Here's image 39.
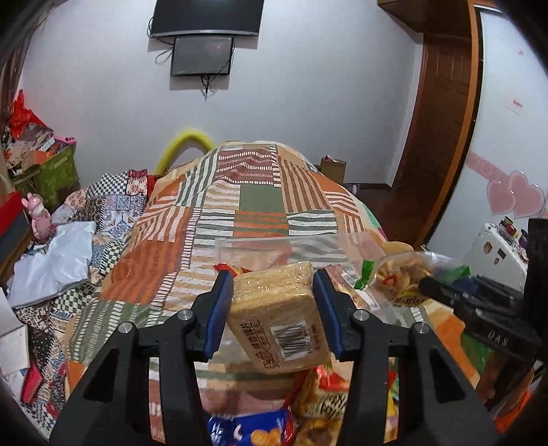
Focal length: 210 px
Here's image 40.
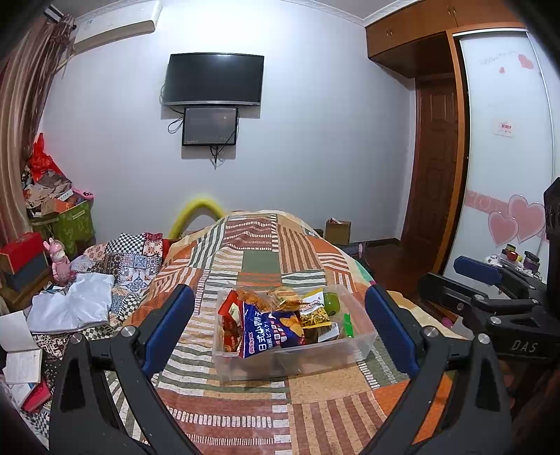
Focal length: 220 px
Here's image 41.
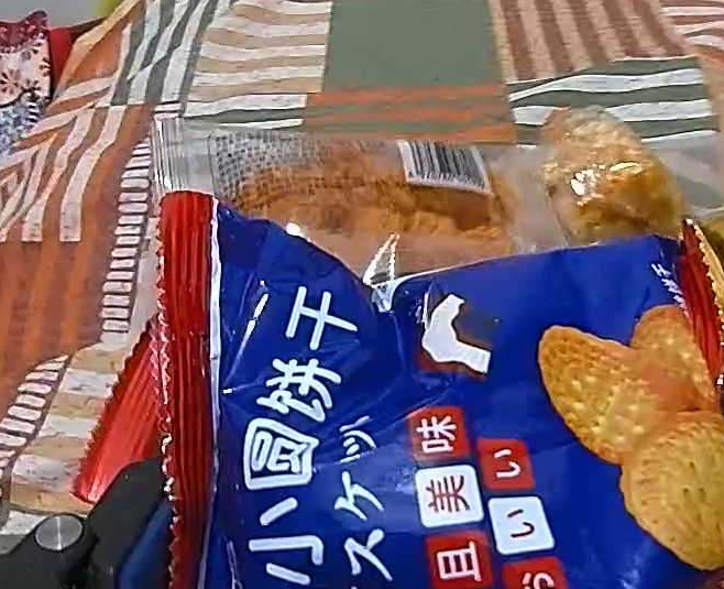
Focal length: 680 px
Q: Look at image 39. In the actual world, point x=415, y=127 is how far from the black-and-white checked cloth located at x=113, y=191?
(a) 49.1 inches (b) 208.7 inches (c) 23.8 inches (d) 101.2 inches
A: (d) 101.2 inches
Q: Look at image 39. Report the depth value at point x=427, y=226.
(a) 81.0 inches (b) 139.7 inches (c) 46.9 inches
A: (c) 46.9 inches
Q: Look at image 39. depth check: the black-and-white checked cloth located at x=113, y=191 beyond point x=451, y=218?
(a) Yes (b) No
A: (b) No
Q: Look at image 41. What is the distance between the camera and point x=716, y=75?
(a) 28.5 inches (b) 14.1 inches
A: (b) 14.1 inches
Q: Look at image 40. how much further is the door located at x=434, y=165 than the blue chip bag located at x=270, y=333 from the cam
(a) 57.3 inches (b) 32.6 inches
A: (a) 57.3 inches
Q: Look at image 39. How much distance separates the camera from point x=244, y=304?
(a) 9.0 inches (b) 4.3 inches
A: (b) 4.3 inches
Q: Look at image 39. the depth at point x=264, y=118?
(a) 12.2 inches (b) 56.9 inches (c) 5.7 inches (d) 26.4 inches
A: (b) 56.9 inches
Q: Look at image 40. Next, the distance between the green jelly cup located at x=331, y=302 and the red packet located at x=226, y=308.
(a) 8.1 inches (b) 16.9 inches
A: (a) 8.1 inches
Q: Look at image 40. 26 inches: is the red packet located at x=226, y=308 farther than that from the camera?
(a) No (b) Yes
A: (a) No
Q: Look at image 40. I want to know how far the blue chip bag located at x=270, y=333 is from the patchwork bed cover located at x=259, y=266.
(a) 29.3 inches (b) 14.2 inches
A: (b) 14.2 inches
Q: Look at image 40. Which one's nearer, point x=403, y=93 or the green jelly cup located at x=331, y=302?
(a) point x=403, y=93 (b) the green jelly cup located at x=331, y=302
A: (b) the green jelly cup located at x=331, y=302
